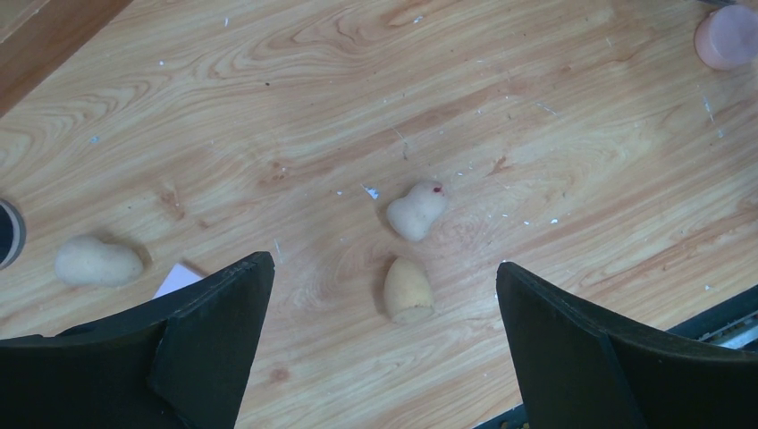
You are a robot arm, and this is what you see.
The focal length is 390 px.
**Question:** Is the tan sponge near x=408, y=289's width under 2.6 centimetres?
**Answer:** no

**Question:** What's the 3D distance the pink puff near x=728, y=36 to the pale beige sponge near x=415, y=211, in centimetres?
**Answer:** 33.5

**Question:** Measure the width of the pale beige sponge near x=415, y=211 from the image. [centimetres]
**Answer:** 3.2

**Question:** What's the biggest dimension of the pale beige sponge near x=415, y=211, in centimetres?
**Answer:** 5.0

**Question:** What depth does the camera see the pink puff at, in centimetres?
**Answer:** 34.9

